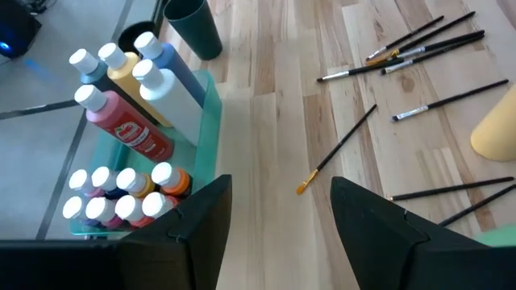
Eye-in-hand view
If each object's y is its pixel distance from the top edge of the image, which is nearer zero, the dark cup near (193, 28) or the white bottle near (165, 89)?
=> the dark cup
Discarding the one that sits lower in the picture, which of the dark cup near (193, 28) or the white bottle near (165, 89) is kept?
=> the dark cup
If you kept only the pixel columns with index above width / 2, would the white bottle near (165, 89) still be visible?
=> no
